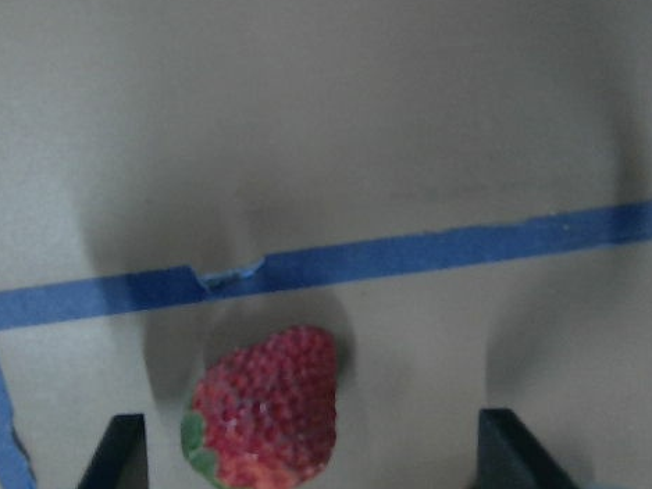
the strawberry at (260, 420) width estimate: 36 mm
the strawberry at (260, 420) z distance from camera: 129 mm
